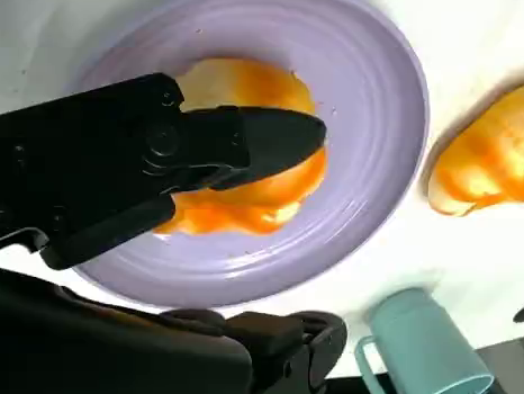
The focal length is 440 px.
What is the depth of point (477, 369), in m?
0.348
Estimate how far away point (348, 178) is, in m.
0.258
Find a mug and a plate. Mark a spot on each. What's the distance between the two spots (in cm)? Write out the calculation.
Mug: pixel (436, 372), depth: about 34.9 cm
Plate: pixel (301, 26), depth: about 18.1 cm
Difference in the image plane: about 22.6 cm
Depth difference = 34.9 - 18.1 = 16.8 cm
Distance = sqrt(difference in the image plane^2 + depth difference^2) = sqrt(22.6^2 + 16.8^2) = 28.2 cm
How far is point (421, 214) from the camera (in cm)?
31.9
